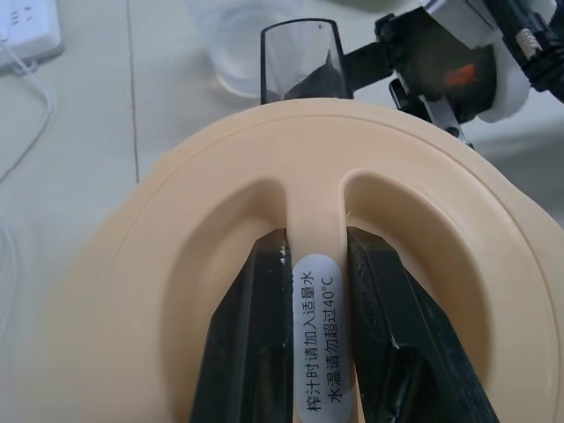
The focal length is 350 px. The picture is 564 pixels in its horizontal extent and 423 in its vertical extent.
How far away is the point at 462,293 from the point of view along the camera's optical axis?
0.09m

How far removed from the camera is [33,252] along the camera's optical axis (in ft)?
0.97

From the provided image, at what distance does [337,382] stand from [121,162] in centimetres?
29.3

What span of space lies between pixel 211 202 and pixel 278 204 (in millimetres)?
19

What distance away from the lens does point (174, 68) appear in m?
0.33

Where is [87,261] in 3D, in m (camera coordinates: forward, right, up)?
(0.093, -0.052, -0.013)

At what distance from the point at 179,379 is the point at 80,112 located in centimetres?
32.4

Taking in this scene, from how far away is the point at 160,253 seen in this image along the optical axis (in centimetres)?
9.4

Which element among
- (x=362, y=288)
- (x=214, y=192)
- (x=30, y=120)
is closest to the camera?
(x=362, y=288)

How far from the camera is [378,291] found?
66mm

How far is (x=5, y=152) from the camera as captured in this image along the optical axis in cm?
32.3

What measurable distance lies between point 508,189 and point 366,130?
43 mm

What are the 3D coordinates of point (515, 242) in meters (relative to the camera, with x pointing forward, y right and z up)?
(0.090, 0.061, -0.007)

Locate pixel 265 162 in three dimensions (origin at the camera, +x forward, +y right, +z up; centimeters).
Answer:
(10.3, -0.5, 1.5)

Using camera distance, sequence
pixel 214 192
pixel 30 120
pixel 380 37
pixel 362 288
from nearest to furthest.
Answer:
pixel 362 288 → pixel 214 192 → pixel 380 37 → pixel 30 120

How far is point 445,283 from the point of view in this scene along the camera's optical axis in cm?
9.8

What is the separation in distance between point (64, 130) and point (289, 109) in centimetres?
30.1

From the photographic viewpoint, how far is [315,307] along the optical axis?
8.2 centimetres

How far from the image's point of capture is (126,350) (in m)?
0.09

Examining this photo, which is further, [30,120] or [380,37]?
[30,120]

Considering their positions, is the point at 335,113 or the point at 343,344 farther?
the point at 335,113

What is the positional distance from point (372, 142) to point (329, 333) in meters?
0.06

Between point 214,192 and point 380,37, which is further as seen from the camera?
point 380,37
